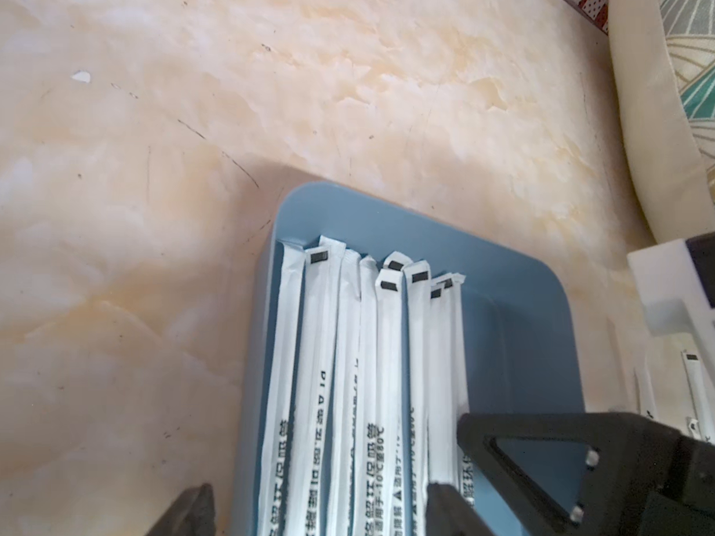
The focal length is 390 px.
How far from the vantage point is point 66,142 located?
14.6 centimetres

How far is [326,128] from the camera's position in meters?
0.23

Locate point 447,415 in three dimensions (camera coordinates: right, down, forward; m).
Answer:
(0.045, 0.072, 0.205)

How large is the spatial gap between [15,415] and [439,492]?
0.13 metres

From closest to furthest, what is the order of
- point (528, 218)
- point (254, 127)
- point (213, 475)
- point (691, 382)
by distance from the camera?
point (213, 475)
point (254, 127)
point (528, 218)
point (691, 382)

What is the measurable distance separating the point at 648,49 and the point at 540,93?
0.09 m

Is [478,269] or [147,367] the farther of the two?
[478,269]

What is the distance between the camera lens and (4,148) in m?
0.13

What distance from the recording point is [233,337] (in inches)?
6.40

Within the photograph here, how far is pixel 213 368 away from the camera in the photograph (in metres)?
0.15

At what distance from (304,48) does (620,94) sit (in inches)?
14.03

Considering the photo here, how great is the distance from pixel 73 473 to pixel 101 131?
0.409ft

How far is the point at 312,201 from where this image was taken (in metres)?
0.17

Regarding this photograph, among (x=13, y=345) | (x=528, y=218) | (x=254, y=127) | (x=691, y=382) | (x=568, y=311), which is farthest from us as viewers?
(x=691, y=382)

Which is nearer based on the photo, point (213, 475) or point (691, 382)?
point (213, 475)

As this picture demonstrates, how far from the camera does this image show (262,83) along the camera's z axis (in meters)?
0.21

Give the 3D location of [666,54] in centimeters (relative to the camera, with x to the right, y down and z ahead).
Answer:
(25.9, -16.8, 37.1)

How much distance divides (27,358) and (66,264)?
1.33 inches

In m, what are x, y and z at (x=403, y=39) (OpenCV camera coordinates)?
(0.031, -0.154, 0.293)

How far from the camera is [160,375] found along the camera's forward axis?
142 millimetres

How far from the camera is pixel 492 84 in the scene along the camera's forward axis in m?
0.34

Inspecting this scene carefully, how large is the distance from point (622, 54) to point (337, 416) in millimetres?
447

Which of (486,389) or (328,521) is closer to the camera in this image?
(328,521)
